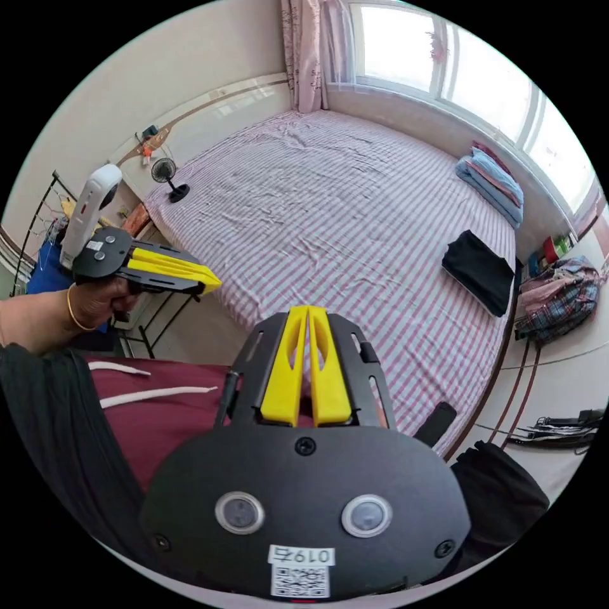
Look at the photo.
Tell me the distance from the viewpoint to point (451, 360).
[A] 60 cm
[B] 161 cm
[C] 99 cm

[A] 60 cm

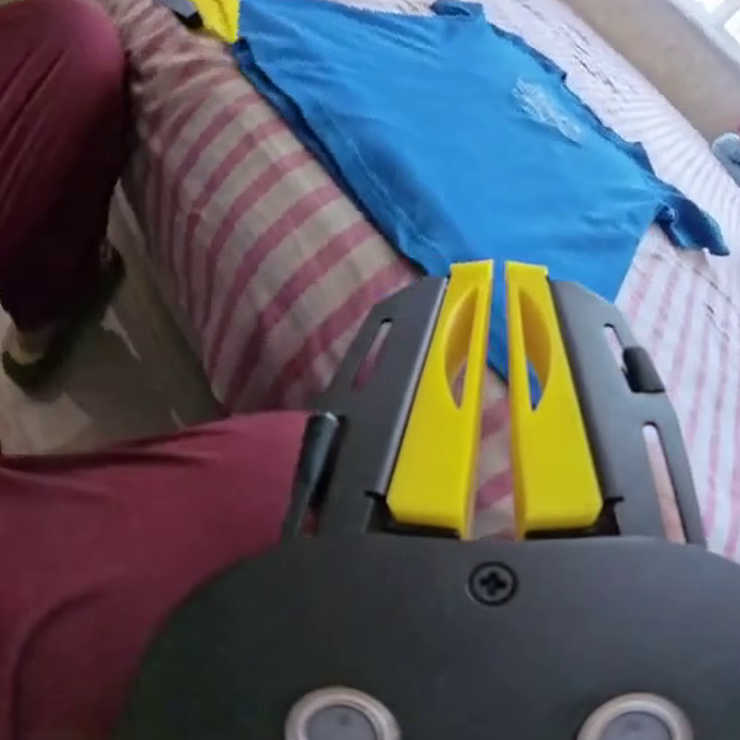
Tell me the distance from the viewpoint to point (544, 174).
[A] 24 cm
[B] 6 cm
[C] 49 cm
[D] 12 cm

[C] 49 cm

